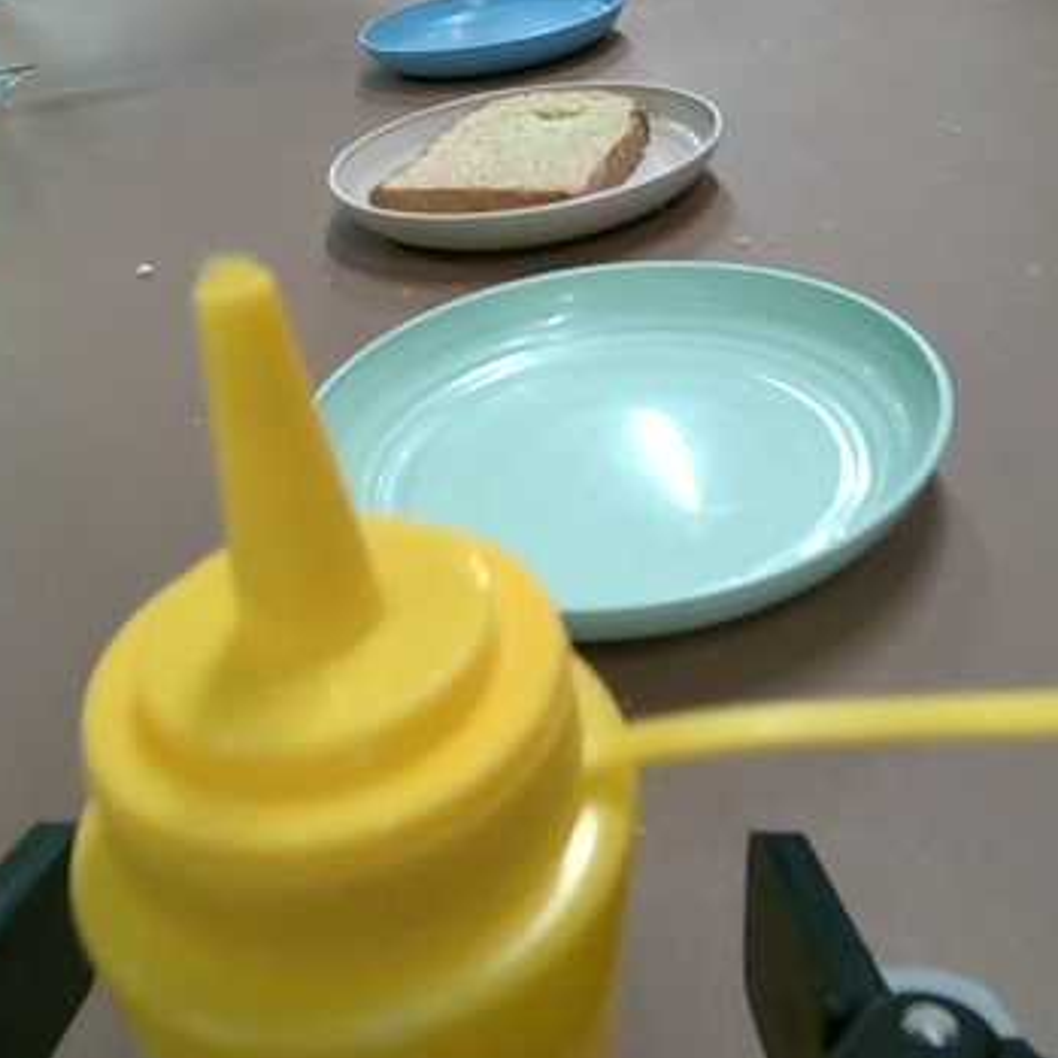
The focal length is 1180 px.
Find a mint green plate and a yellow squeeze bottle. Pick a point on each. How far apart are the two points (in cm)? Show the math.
Mint green plate: pixel (686, 435), depth ~ 37.6 cm
Yellow squeeze bottle: pixel (350, 883), depth ~ 8.7 cm
Gap in the image plane ~ 7.6 cm
Depth gap = 37.6 - 8.7 = 28.9 cm
Total distance = sqrt(gap in the image plane**2 + depth gap**2) = sqrt(7.6**2 + 28.9**2) = 29.9 cm
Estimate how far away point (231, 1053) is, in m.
0.092
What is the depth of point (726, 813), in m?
0.255
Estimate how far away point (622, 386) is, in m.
0.405
